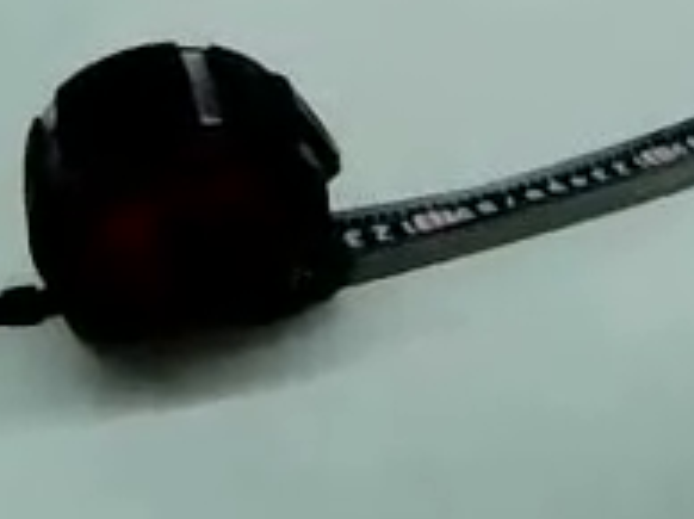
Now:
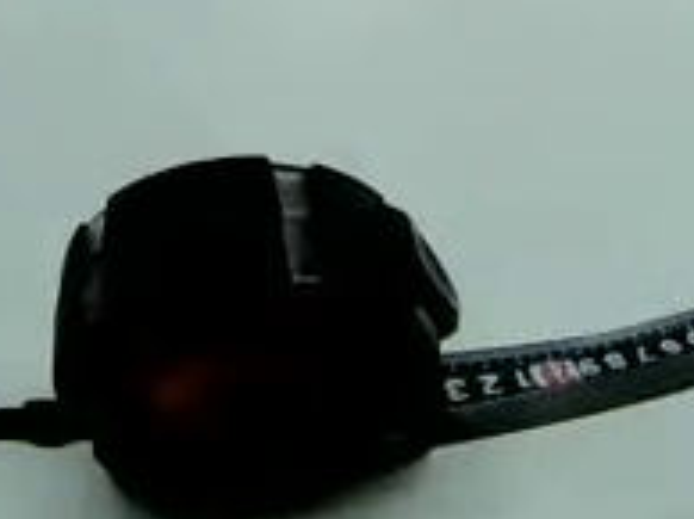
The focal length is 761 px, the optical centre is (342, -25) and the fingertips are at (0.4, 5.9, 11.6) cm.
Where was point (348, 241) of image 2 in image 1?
[250, 94]
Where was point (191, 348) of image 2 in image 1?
[134, 193]
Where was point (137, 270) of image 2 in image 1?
[85, 138]
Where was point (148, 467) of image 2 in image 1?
[113, 320]
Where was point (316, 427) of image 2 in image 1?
[243, 263]
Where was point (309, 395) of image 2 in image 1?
[234, 229]
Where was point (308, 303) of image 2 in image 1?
[217, 143]
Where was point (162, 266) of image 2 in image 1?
[104, 131]
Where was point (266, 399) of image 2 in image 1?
[201, 234]
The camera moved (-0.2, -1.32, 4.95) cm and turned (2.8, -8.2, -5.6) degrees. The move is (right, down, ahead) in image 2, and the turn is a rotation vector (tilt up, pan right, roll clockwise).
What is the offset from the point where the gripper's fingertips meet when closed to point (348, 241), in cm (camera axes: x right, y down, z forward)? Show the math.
Match in image 1: (250, 94)
Lens distortion: small
With the camera's turn undone = (250, 94) rotated by (-2.8, 8.2, 5.6) degrees = (346, 127)
Disparity in y = 127 - 241 = -114 px
Pixels from centre = 127 - (-25) = 152 px
Depth = (focal length · move down - pixels from centre · move ahead) / disparity = (761 · (-1.32) - 152 · 4.95) / (-114) = (-1004.52 - 752.4) / (-114) = -1756.92 / (-114) = 15.4 cm
Right of the camera ≈ 0.1 cm
Down from the camera ≈ 5.6 cm
From the fingertips = (right, down, depth) - fingertips = (0.1, 5.6, 15.4) - (0.4, 5.9, 11.6) = (-0.3, -0.3, 3.8) cm
Between the fingers? no
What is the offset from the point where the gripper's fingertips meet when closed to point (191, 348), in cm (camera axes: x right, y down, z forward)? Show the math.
Match in image 1: (134, 193)
Lens distortion: too large to triangulate
Depth ≈ 13.5 cm
Right of the camera ≈ -3.0 cm
Down from the camera ≈ 7.4 cm
From the fingertips = (right, down, depth) - fingertips = (-3.0, 7.4, 13.5) - (0.4, 5.9, 11.6) = (-3.4, 1.5, 1.9) cm
Between the fingers? no
